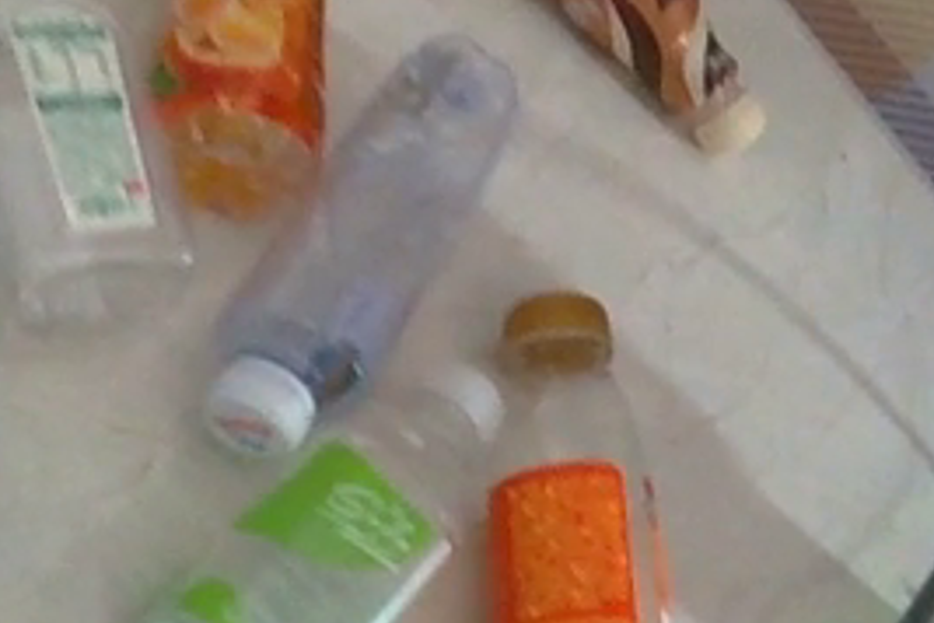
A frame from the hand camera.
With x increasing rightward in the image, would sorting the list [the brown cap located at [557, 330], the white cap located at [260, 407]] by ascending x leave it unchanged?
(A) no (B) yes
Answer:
A
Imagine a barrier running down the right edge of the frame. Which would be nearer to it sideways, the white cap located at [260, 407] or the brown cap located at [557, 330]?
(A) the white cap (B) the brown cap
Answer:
B
